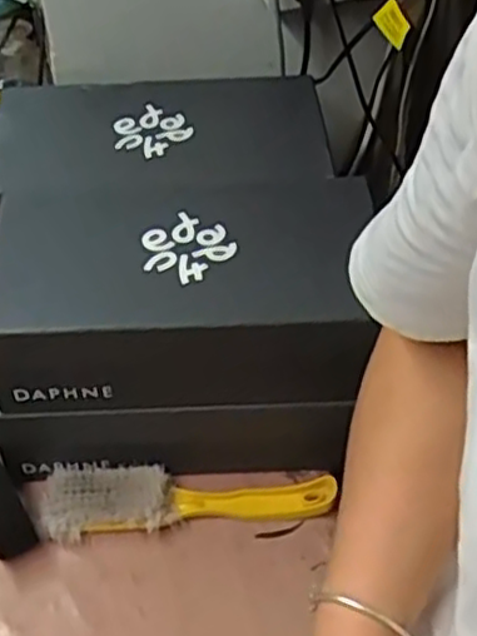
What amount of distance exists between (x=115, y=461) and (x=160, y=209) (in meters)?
0.208

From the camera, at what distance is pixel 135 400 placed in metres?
0.620

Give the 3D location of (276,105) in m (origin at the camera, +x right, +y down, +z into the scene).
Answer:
(0.034, -0.194, 0.752)

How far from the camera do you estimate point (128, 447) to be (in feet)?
2.171

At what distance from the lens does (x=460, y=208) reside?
0.321m

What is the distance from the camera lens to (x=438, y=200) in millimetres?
333

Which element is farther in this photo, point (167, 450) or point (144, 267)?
point (167, 450)

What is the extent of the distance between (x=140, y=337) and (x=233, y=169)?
0.192 meters

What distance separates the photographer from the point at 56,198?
665 millimetres

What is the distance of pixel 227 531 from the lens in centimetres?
66.2

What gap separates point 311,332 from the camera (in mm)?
571

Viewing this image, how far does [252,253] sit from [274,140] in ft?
0.490

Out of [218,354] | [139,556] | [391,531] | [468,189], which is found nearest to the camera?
[468,189]

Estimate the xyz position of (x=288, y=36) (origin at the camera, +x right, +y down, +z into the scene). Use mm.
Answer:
(49, -275, 801)

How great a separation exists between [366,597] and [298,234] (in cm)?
29.1

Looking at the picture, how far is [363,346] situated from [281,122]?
0.823ft

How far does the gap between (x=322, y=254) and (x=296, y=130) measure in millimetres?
162

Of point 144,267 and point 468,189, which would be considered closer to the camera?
point 468,189

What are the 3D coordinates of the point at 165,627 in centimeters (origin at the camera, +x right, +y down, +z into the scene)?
(-5.3, 22.6, 60.7)

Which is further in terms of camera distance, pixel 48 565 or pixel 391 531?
pixel 48 565

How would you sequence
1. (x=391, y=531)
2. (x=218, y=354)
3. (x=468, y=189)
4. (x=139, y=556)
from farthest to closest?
(x=139, y=556), (x=218, y=354), (x=391, y=531), (x=468, y=189)

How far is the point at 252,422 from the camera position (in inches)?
25.68

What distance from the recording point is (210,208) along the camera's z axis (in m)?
0.644
